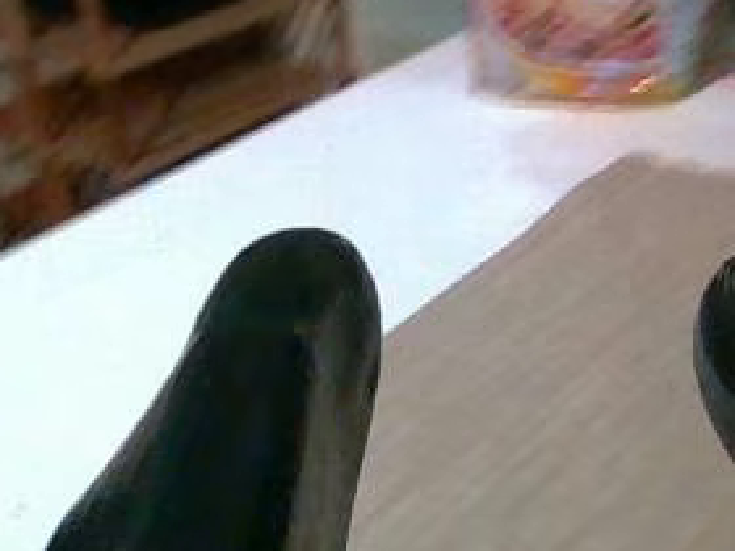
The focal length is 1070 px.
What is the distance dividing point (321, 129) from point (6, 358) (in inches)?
6.66

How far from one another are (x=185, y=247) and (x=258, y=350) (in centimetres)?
27.4

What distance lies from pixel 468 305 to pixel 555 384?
45 millimetres

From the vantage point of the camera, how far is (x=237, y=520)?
0.063 m

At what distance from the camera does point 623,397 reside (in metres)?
0.249

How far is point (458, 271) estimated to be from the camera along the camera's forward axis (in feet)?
1.031

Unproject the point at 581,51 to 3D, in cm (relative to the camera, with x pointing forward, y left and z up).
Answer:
(40.4, -8.3, 8.8)

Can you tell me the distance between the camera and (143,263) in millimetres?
339

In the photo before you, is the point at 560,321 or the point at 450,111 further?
the point at 450,111

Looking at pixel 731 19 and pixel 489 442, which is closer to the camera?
pixel 489 442

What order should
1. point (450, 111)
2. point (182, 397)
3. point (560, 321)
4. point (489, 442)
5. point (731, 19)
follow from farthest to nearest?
point (731, 19)
point (450, 111)
point (560, 321)
point (489, 442)
point (182, 397)

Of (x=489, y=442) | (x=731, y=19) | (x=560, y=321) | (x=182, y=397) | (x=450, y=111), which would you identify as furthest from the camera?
(x=731, y=19)

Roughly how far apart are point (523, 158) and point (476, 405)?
0.489 ft

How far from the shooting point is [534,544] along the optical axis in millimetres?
211

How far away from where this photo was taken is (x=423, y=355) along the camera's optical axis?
0.276 m

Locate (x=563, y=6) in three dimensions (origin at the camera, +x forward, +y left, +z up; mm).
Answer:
(399, -75, 104)

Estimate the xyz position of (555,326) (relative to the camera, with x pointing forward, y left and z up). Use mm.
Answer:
(280, -50, -13)

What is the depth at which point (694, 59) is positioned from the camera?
1.330ft

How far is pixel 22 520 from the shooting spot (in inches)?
9.39

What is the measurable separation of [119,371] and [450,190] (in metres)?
0.133

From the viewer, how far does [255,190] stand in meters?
0.381

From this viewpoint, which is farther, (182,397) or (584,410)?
(584,410)

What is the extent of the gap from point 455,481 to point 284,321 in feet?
0.513
